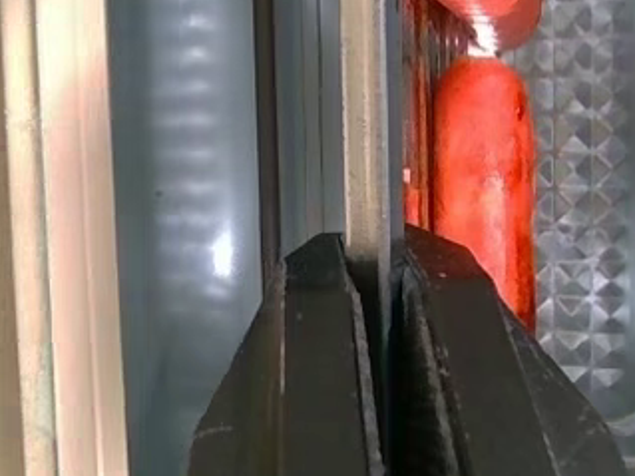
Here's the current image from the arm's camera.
> Estimate the camera's range to the spot at pixel (361,377).
0.067 m
> Estimate the camera's range to the spot at pixel (391,0).
0.082 m
> Estimate the camera's range to the spot at pixel (538,453).
0.063 m
> Estimate the camera's range to the spot at pixel (462,214).
0.116 m
> Estimate the camera's range to the spot at pixel (442,164).
0.117 m
> Estimate the camera's range to the spot at pixel (313,425).
0.063 m
